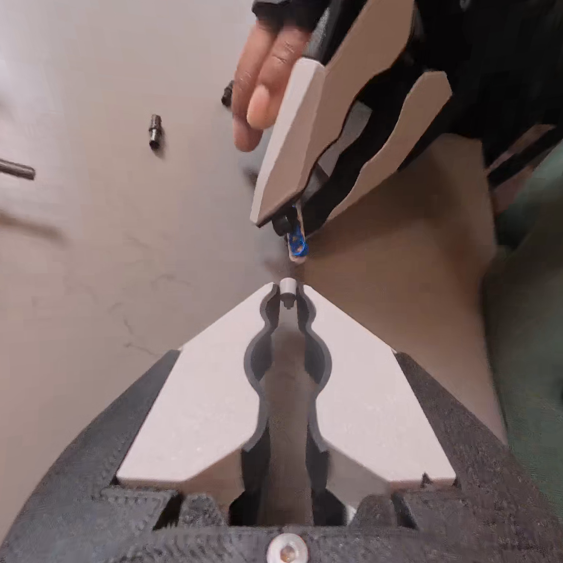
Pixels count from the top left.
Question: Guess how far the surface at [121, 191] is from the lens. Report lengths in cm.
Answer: 15.6 cm

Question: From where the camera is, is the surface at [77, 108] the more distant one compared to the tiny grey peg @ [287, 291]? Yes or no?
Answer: yes

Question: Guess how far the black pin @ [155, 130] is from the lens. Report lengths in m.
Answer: 0.170 m

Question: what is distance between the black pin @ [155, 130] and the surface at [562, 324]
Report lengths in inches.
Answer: 9.4 in

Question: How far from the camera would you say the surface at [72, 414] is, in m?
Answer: 0.114 m

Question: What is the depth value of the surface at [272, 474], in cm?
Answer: 13.1 cm

